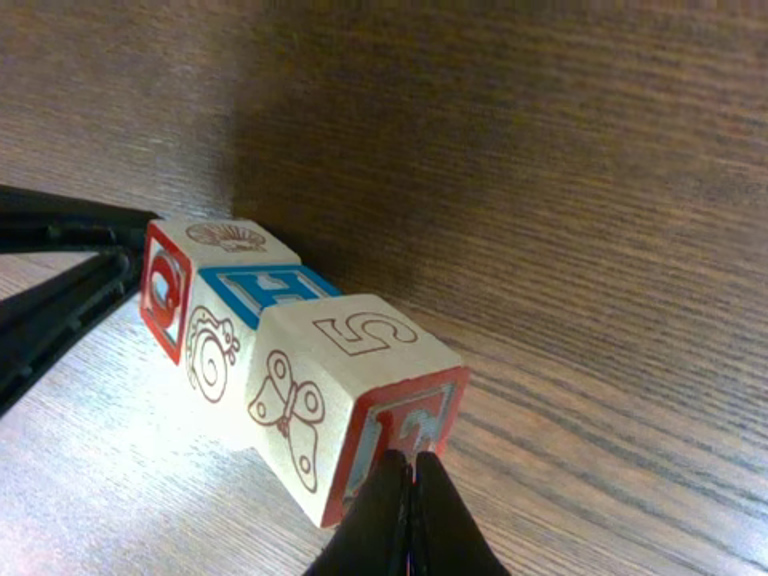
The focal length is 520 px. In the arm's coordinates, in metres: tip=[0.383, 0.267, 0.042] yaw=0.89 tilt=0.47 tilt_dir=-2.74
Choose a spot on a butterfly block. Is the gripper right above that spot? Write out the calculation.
Butterfly block: pixel (357, 378)
Where the gripper would land: (437, 434)
Gap right in the picture ≈ -0.007 m
Gap up in the picture ≈ 0.020 m
Picture right, in the arm's axes = (cos(yaw), sin(yaw)) = (cos(0.89), sin(0.89)) = (0.629, 0.777)
Picture up, in the arm's axes = (-sin(yaw), cos(yaw)) = (-0.777, 0.629)
Move = gap right · picture right + gap up · picture up = -0.007 · (0.629, 0.777) + 0.020 · (-0.777, 0.629) = (-0.020, 0.007) m
Target = tip + move = (0.383, 0.267) + (-0.020, 0.007) = (0.363, 0.274) m
Distance to move = √((-0.020)² + 0.007²) = 0.021 m
Lined up (within 0.02 m)? 0.021 ≥ 0.02, so no
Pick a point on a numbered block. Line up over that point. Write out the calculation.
Numbered block: pixel (191, 247)
Where the gripper would land: (437, 434)
Gap right in the picture ≈ -0.067 m
Gap up in the picture ≈ 0.036 m
Picture right, in the arm's axes = (cos(yaw), sin(yaw)) = (cos(0.89), sin(0.89)) = (0.629, 0.777)
Picture up, in the arm's axes = (-sin(yaw), cos(yaw)) = (-0.777, 0.629)
Move = gap right · picture right + gap up · picture up = -0.067 · (0.629, 0.777) + 0.036 · (-0.777, 0.629) = (-0.070, -0.029) m
Target = tip + move = (0.383, 0.267) + (-0.070, -0.029) = (0.313, 0.238) m
Distance to move = √((-0.070)² + (-0.029)²) = 0.076 m
Lined up already (within 0.02 m)? 0.076 ≥ 0.02, so no
